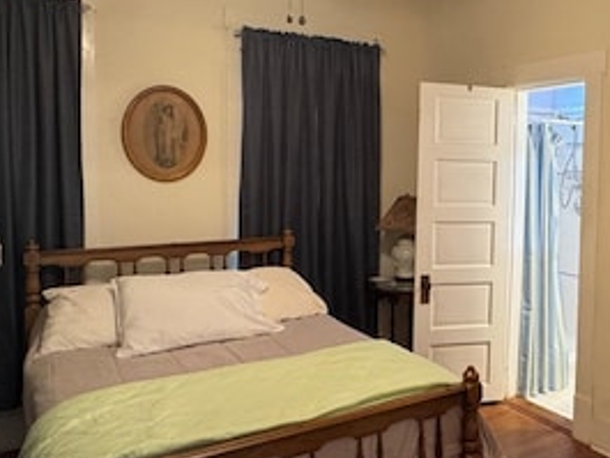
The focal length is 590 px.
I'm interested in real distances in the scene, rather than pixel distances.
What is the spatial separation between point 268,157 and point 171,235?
73 centimetres

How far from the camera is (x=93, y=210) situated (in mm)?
3677

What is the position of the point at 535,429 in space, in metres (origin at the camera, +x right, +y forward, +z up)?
(1.37, 3.31, -1.17)

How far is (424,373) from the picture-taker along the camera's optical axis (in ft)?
7.43

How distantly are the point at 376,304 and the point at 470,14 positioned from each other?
6.90ft

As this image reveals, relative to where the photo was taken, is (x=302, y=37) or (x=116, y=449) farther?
(x=302, y=37)

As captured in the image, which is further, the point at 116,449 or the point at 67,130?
the point at 67,130

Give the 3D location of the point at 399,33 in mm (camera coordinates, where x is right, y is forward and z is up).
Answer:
(721, 4209, 1438)

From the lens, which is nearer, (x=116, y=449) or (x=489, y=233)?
(x=116, y=449)

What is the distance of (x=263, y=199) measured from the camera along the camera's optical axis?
3.88 metres

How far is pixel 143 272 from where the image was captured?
3.74 metres

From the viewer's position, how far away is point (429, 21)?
13.9 ft

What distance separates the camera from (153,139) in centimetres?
371

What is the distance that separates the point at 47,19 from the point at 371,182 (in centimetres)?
204

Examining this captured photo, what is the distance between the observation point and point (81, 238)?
141 inches

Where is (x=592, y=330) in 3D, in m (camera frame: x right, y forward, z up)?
(1.56, 2.94, -0.55)

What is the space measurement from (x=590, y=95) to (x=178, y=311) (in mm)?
2361

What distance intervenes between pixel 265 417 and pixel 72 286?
6.15 ft

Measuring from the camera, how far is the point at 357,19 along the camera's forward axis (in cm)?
409

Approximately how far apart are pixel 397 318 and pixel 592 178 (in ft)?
5.84

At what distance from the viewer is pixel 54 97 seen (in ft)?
11.3
